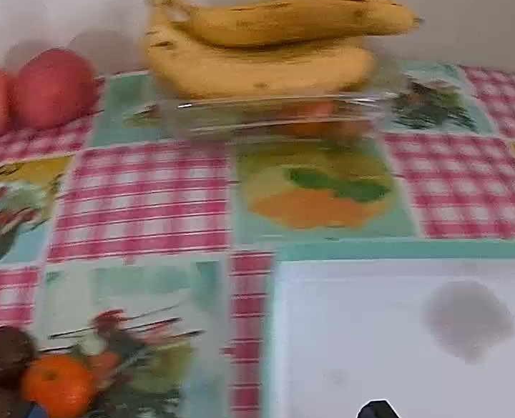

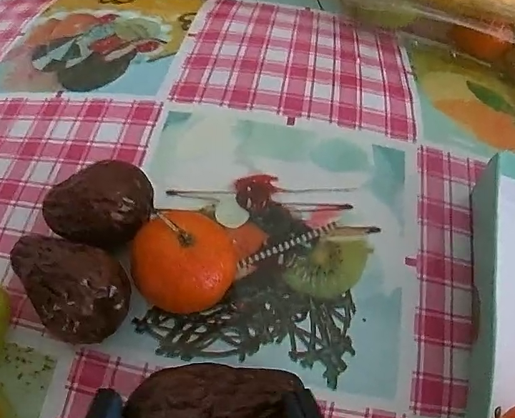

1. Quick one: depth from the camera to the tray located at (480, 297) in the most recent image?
145 mm
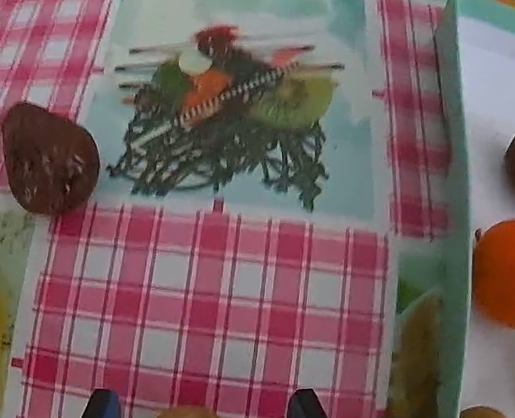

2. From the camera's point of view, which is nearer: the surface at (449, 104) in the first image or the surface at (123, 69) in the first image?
The surface at (449, 104) in the first image
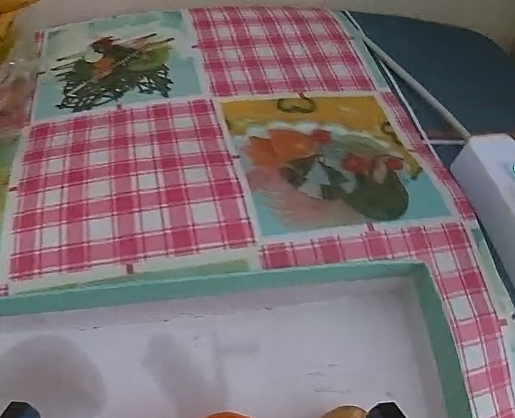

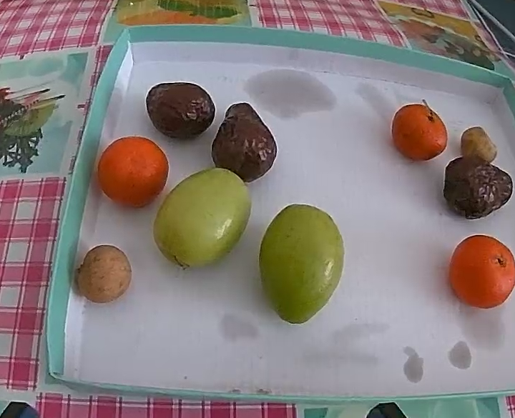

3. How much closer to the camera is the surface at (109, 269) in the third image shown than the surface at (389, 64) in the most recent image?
158 mm
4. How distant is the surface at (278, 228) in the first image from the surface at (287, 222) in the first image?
7 mm
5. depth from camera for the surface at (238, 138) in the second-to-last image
262 mm
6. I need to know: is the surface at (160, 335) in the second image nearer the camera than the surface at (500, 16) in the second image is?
Yes
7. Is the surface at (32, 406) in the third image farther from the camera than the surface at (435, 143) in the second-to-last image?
No
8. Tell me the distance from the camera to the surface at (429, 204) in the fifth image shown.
253 mm
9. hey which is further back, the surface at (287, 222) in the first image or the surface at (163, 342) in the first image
The surface at (287, 222) in the first image
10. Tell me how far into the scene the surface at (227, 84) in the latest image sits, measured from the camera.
288 mm
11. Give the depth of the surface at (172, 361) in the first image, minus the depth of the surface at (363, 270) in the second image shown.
50 mm
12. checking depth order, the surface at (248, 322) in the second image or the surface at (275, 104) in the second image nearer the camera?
The surface at (248, 322) in the second image
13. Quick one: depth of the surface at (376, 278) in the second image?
167 mm
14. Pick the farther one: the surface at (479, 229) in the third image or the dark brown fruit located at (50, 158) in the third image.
The surface at (479, 229) in the third image
